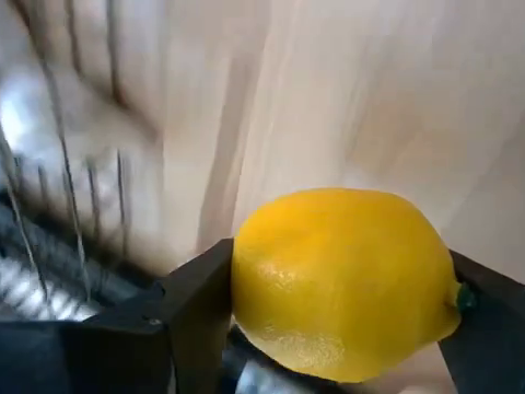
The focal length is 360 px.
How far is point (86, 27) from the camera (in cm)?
16.2
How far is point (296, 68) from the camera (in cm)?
13.2
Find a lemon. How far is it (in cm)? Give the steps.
Location: (345, 282)
Endpoints: (232, 285), (459, 285)
Size in the image = 459 - 232 = 227 px
Real size ≈ 5.3 cm
Distance from the camera = focal length · real size / size in the image = 360 · 5.3 / 227 = 8.4 cm
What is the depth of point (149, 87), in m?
0.166
